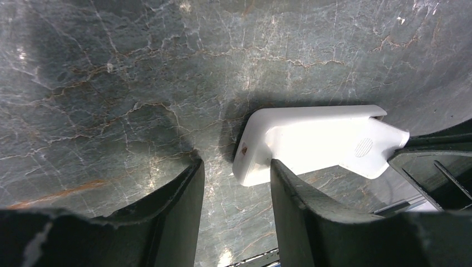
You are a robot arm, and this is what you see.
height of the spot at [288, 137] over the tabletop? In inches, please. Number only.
0.7
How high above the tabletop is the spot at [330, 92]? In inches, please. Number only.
0.0
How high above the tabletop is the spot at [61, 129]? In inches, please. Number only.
0.0
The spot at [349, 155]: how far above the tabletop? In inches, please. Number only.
0.8
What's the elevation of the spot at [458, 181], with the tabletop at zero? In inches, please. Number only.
2.9
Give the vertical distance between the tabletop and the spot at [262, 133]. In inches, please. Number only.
0.6
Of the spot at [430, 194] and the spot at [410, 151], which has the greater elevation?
spot at [430, 194]
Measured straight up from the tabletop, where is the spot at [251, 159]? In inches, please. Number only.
0.7
